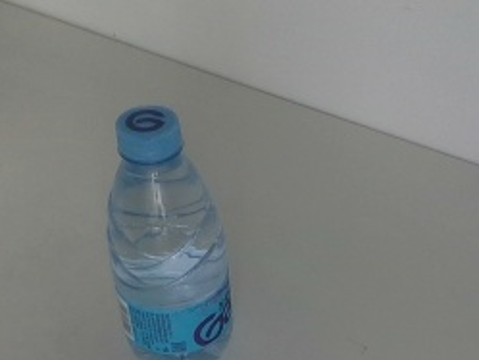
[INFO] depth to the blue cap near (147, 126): 0.432 m
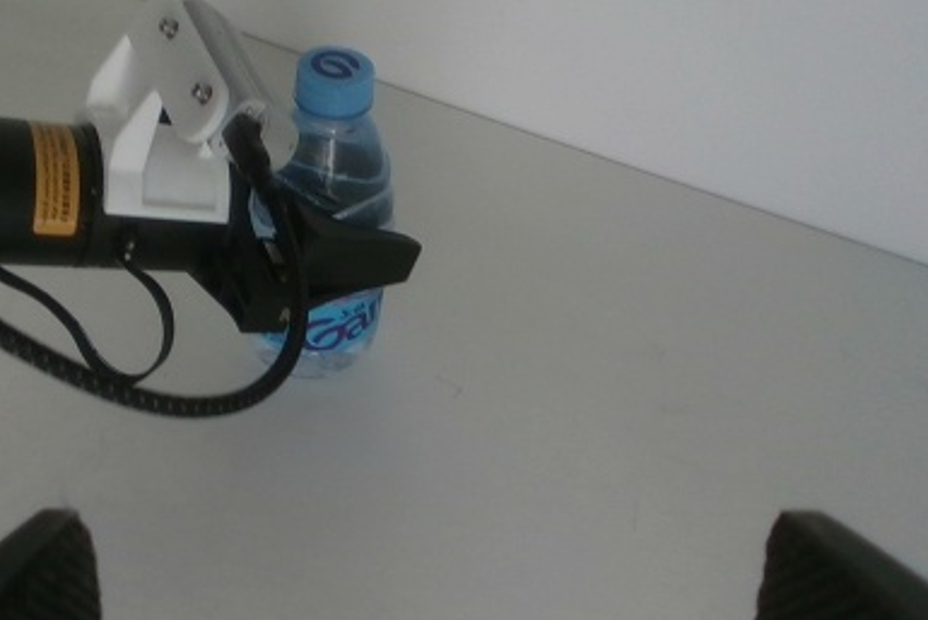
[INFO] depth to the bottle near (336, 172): 0.460 m
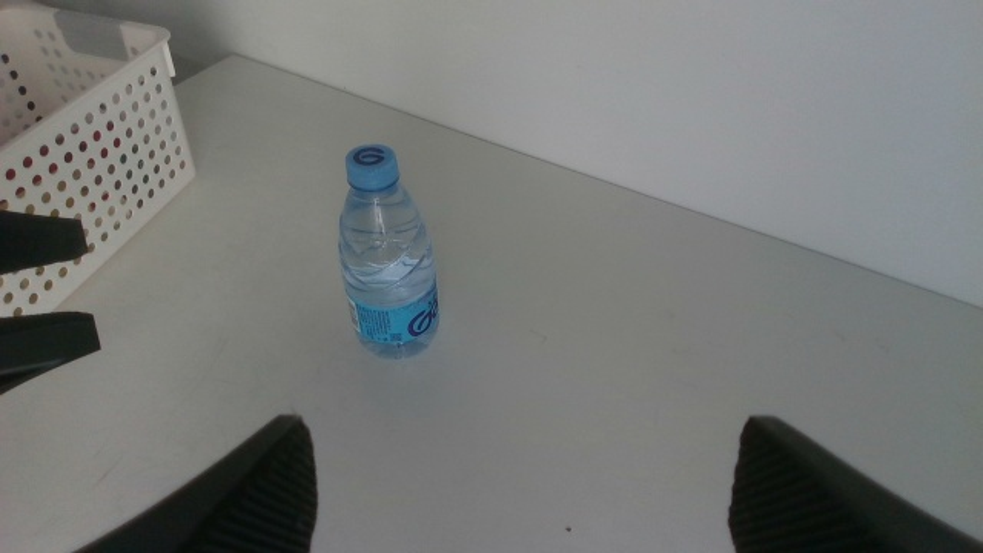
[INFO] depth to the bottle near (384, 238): 0.449 m
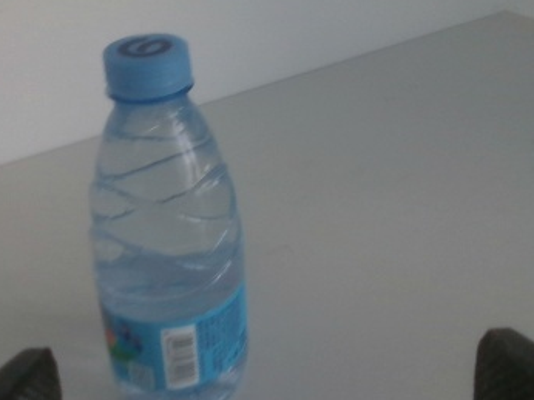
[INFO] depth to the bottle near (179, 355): 0.304 m
